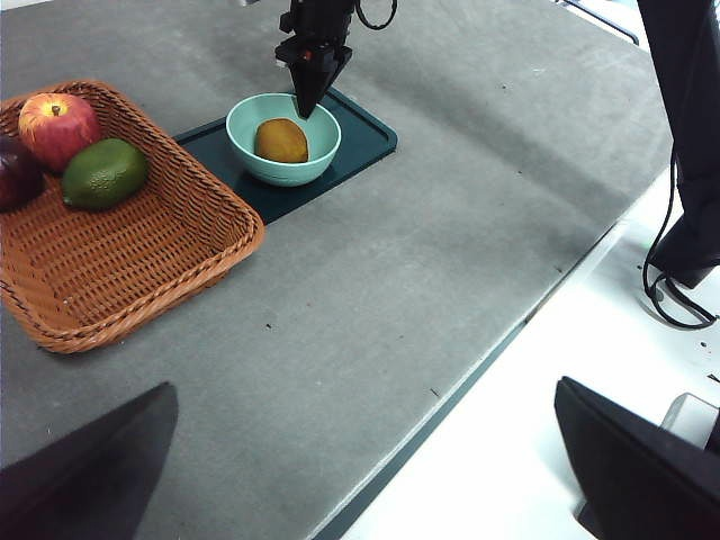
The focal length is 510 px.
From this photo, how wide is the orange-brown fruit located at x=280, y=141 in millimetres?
55 mm.
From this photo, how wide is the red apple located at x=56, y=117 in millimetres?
69 mm.
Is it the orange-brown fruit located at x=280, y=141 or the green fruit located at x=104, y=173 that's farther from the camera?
The orange-brown fruit.
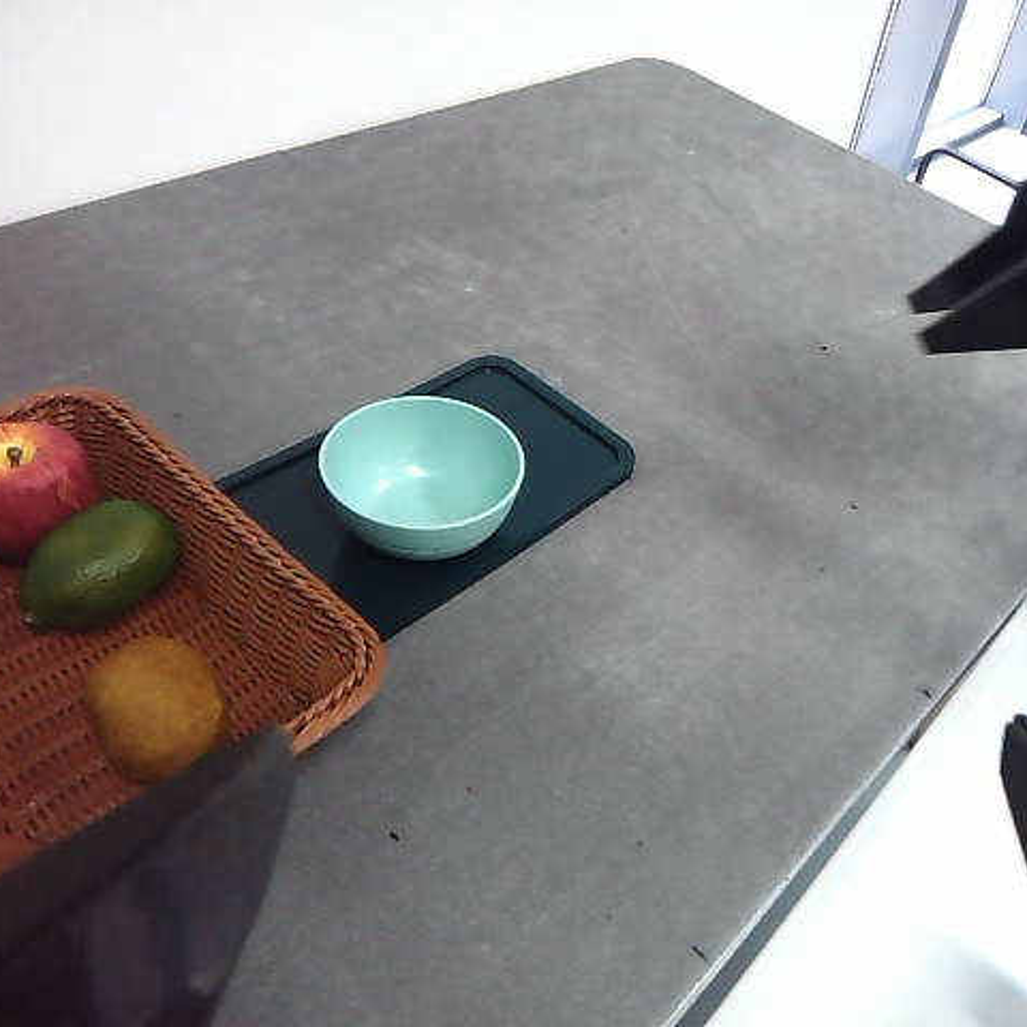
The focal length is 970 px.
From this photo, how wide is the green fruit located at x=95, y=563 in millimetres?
55 mm.
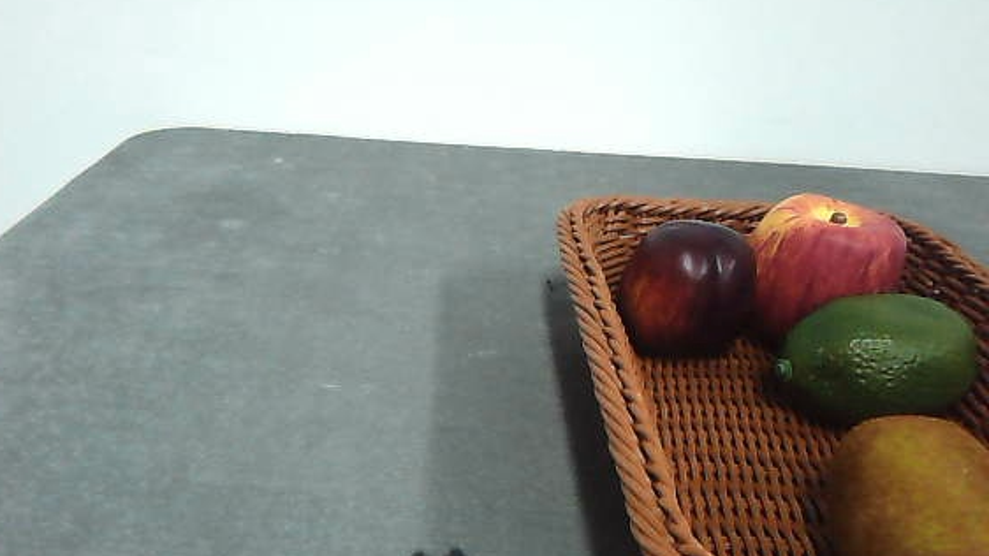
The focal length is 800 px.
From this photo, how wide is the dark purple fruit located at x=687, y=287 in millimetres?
60 mm.
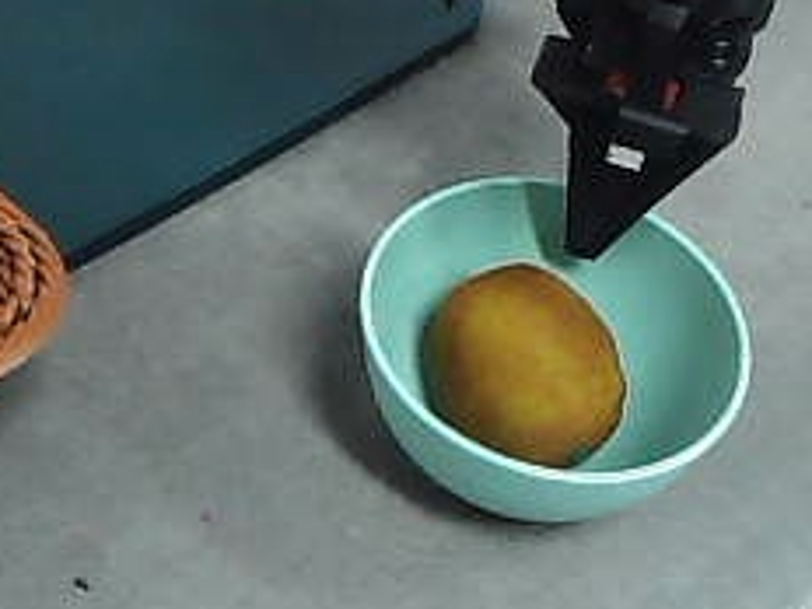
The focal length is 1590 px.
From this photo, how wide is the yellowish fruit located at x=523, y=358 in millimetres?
67 mm.
